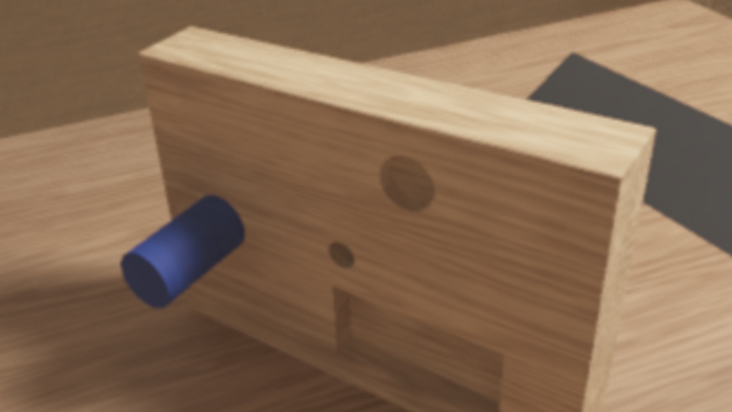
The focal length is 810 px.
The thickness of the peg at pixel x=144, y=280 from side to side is 2.2 cm.
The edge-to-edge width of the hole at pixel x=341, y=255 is 1.0 cm.
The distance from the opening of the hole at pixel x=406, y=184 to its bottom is 0.6 cm.
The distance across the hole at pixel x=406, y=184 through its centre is 1.8 cm.
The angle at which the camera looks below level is 34°.
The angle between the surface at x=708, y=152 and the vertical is 56°.
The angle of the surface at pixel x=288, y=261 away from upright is 0°.
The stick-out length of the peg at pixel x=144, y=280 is 4.0 cm.
